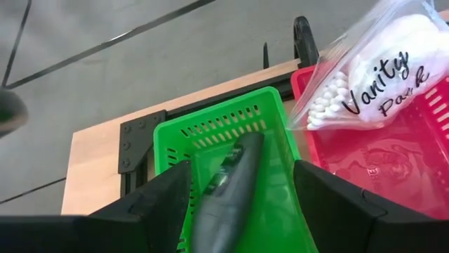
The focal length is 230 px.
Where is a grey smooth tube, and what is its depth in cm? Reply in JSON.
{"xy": [228, 190], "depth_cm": 18.4}
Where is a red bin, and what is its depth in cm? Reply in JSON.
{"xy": [393, 154], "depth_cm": 18.3}
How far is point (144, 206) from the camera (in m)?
0.061
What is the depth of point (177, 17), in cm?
176.2
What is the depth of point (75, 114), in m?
1.760
